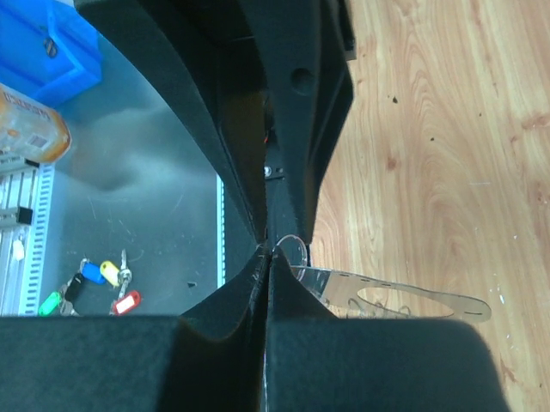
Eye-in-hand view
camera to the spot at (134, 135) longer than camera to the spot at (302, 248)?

Yes

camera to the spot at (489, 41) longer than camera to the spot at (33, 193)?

No

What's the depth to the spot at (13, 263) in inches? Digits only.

26.2

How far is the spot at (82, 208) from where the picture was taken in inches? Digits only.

25.1

